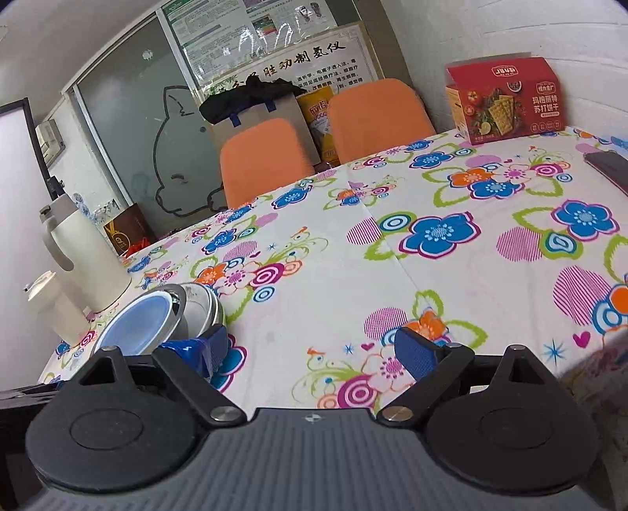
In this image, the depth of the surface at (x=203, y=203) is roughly 171.0 centimeters.
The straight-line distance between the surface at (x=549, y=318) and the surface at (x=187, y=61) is 175.0 centimeters.
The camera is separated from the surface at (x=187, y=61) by 121.4 centimeters.
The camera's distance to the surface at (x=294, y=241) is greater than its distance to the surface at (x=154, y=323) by 15.0 centimeters.
